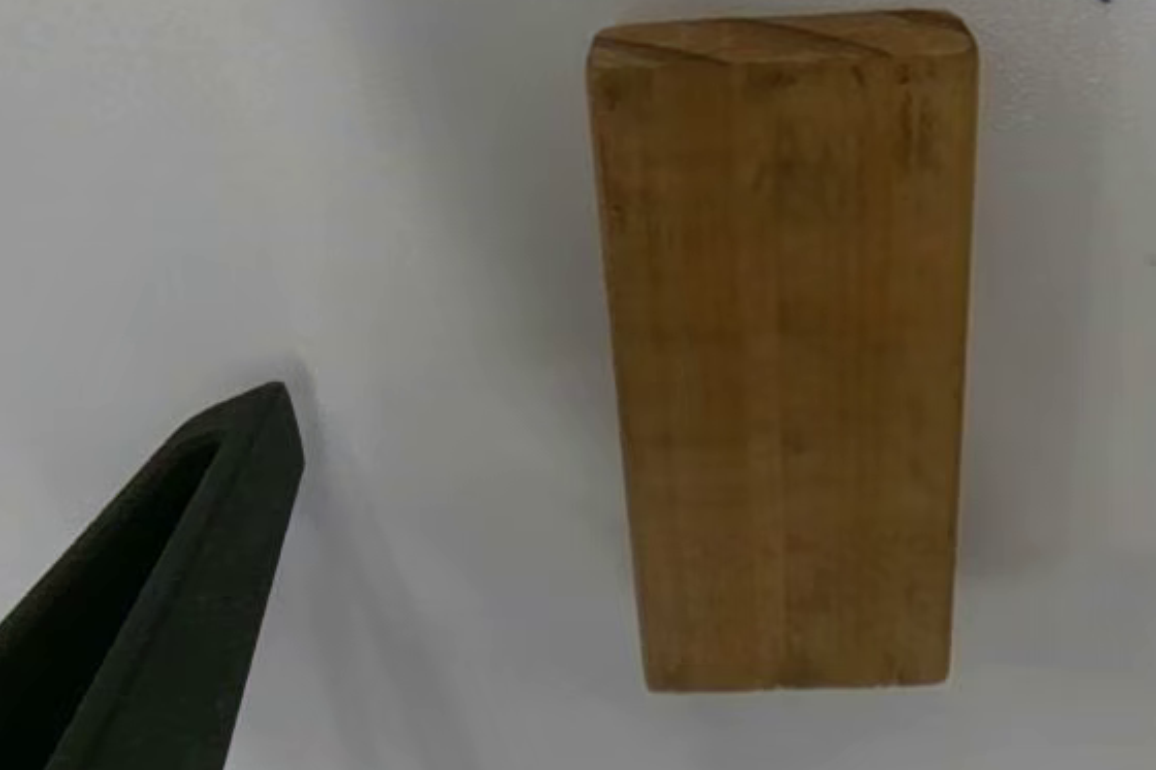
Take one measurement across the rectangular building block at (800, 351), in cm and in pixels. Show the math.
Real size ≈ 3.9 cm
Opposite edges: (614, 359), (967, 345)
Size in the image = √((967 - 614)² + (359 - 345)²) = 353 px
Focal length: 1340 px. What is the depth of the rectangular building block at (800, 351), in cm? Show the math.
Depth = focal length × real size / size in the image = 1340 × 3.9 / 353 = 14.8 cm
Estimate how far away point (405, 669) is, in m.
0.21
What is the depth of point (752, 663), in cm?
17.0
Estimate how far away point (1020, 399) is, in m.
0.18
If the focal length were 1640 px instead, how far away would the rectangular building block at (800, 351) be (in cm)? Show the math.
Depth = focal length × real size / size in the image = 1640 × 3.9 / 353 = 18.1 cm
